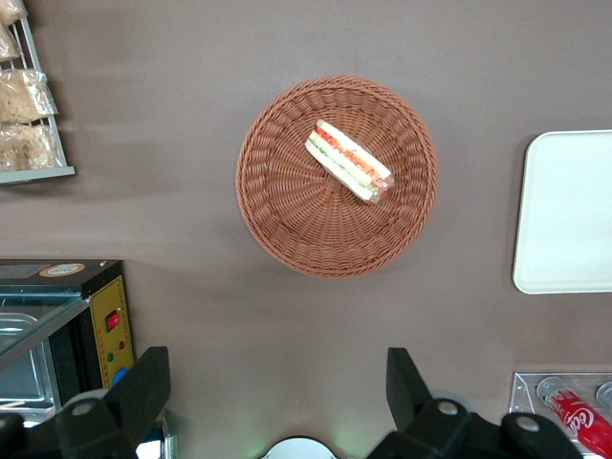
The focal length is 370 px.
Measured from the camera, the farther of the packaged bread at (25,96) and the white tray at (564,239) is the white tray.
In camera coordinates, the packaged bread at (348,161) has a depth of 19.3 inches.
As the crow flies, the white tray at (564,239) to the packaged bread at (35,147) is 33.1 inches.
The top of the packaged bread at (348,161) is 5.2 inches above the table.
